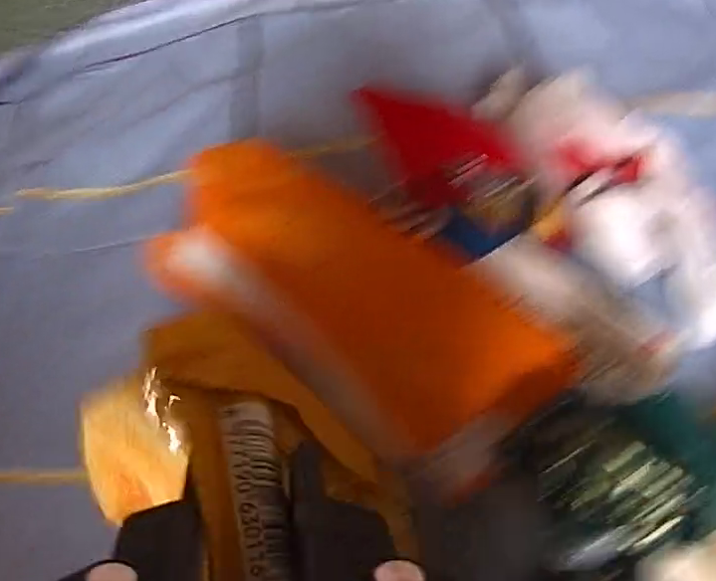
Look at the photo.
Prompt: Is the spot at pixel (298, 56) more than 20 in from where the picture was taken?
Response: No.

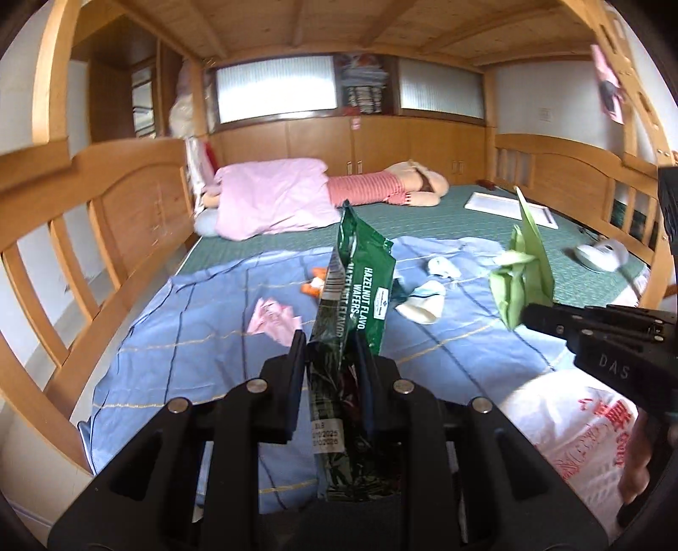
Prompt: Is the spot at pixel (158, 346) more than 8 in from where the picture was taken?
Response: Yes.

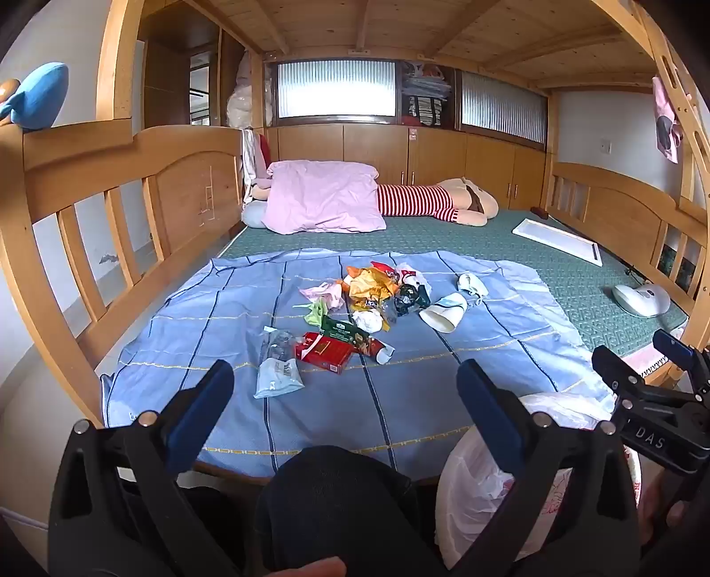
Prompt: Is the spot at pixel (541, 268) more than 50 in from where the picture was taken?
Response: No.

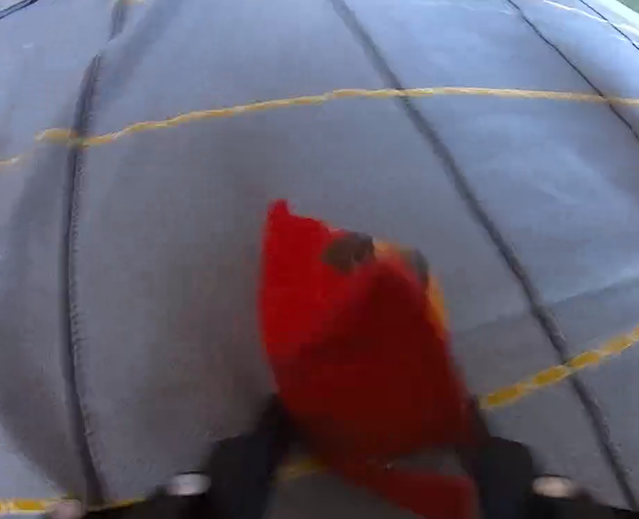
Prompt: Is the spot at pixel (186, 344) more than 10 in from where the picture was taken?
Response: No.

